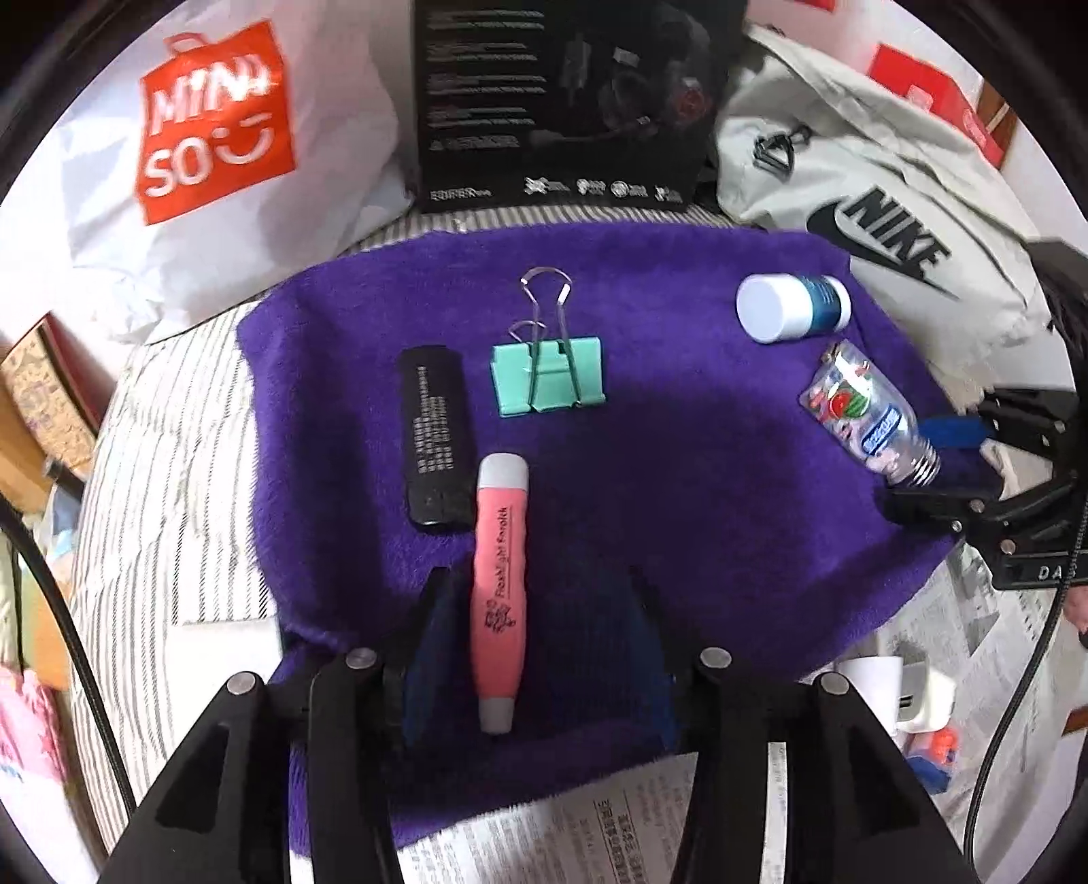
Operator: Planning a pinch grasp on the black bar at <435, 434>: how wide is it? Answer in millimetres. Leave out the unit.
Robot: 25
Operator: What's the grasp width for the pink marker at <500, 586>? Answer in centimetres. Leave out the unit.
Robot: 1.6
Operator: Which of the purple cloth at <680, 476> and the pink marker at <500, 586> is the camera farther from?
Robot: purple cloth
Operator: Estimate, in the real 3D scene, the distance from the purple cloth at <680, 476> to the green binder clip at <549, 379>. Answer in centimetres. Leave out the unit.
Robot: 6.2
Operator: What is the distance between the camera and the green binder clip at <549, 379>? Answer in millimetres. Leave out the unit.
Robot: 157
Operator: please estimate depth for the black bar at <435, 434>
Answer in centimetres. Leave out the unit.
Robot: 14.2
